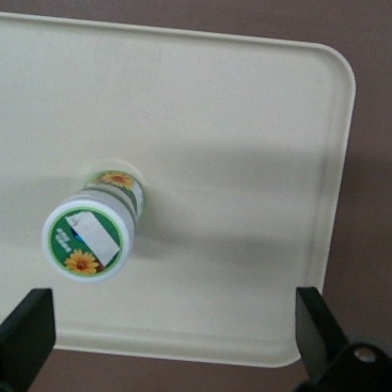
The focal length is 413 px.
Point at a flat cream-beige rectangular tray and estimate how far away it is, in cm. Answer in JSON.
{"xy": [208, 96], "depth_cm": 31.7}
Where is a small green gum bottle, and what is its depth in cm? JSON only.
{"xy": [93, 229], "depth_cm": 23.8}
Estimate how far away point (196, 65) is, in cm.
31.3
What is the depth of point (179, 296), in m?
0.35
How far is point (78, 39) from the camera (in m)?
0.31
